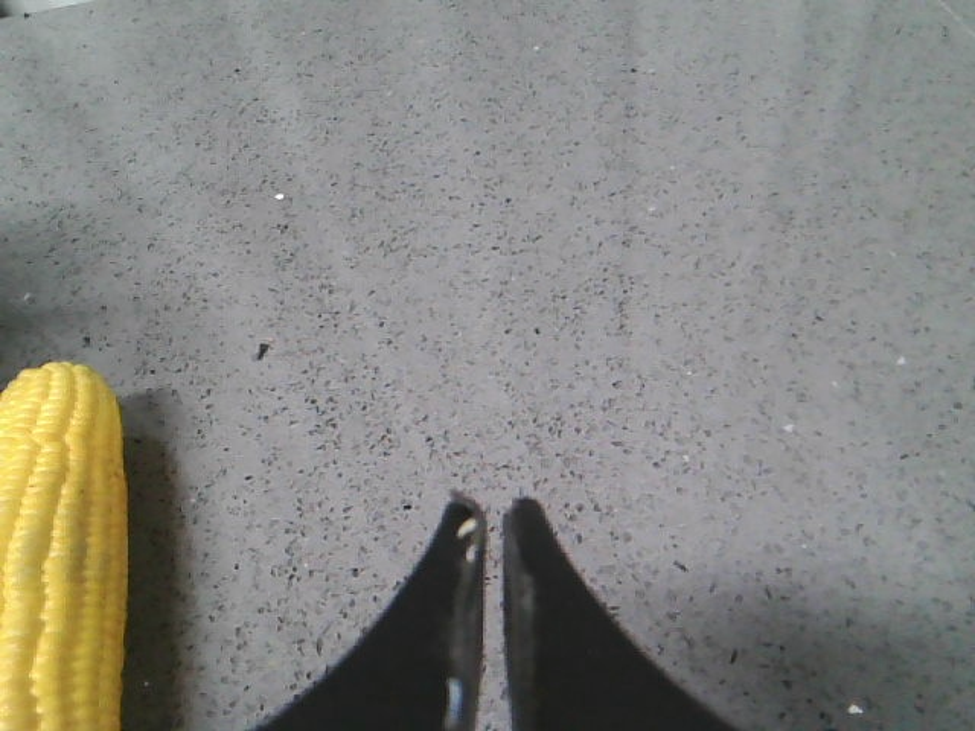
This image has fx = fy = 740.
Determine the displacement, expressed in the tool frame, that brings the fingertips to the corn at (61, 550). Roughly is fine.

left 0.12 meters, down 0.05 meters, forward 0.08 meters

